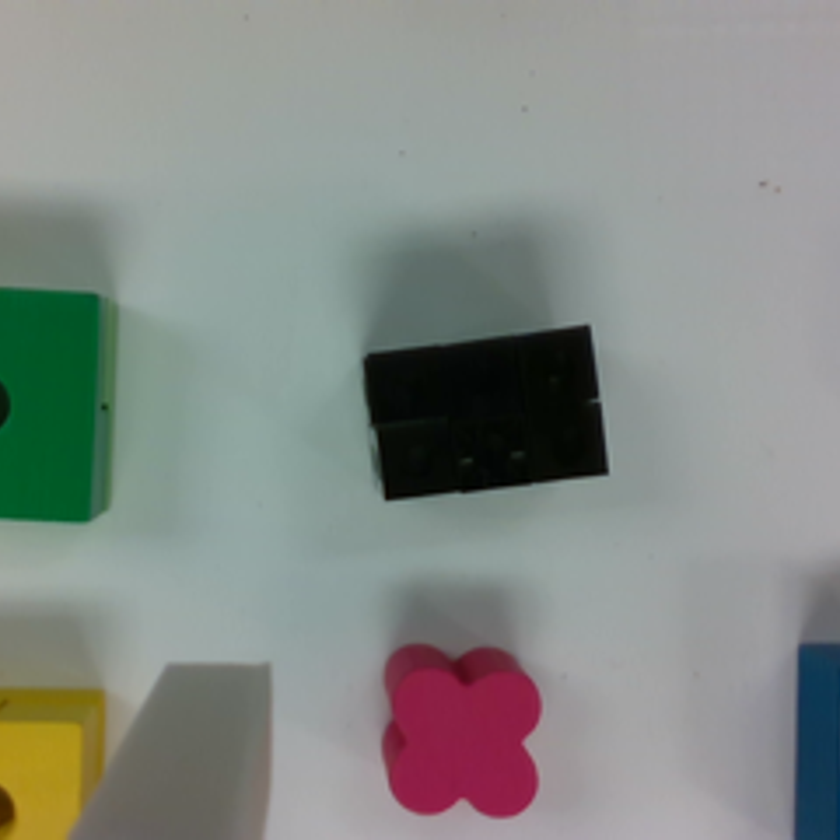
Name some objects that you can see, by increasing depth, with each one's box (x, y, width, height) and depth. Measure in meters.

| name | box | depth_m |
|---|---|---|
| black rectangular block | [364, 326, 245, 174] | 0.273 |
| pink flower-shaped block | [385, 644, 157, 175] | 0.287 |

